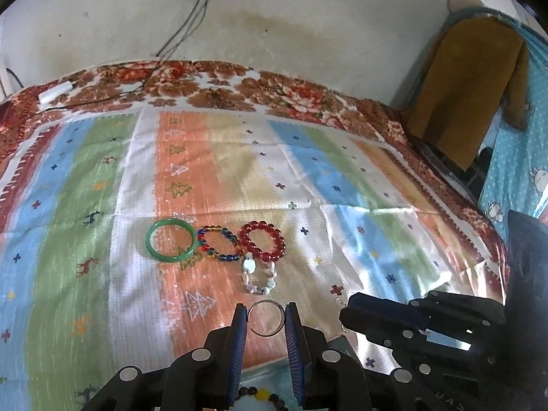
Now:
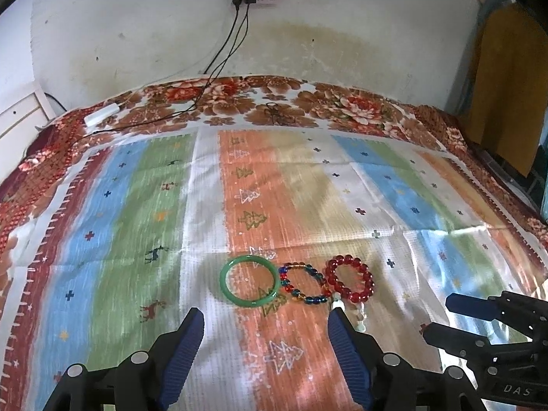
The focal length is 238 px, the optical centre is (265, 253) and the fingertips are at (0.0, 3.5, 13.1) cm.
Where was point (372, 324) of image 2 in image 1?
[283, 283]
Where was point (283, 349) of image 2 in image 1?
[197, 299]
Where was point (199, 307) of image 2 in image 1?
[126, 263]
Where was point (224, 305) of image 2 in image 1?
[148, 260]
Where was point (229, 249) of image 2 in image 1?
[156, 214]
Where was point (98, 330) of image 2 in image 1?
[41, 287]
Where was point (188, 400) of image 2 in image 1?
[114, 343]
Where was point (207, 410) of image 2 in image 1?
[130, 351]
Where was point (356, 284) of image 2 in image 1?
[268, 247]
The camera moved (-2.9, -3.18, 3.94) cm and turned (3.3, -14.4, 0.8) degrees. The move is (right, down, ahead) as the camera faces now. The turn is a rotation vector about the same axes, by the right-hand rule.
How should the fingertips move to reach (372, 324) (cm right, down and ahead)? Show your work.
In image 1: (283, 283)
Lens distortion: too large to triangulate
Depth by eye ≈ 26.2 cm
Right of the camera ≈ 13.1 cm
Down from the camera ≈ 8.7 cm
From the fingertips = (right, down, depth) − fingertips = (13.1, 8.7, 26.2) − (0.0, 3.5, 13.1) = (13.1, 5.2, 13.1) cm
Between the fingers? no
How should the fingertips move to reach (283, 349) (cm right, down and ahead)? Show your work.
In image 1: (197, 299)
Lens distortion: too large to triangulate
Depth by eye ≈ 24.0 cm
Right of the camera ≈ 1.9 cm
Down from the camera ≈ 10.2 cm
From the fingertips = (right, down, depth) − fingertips = (1.9, 10.2, 24.0) − (0.0, 3.5, 13.1) = (1.9, 6.7, 10.9) cm
Between the fingers? no
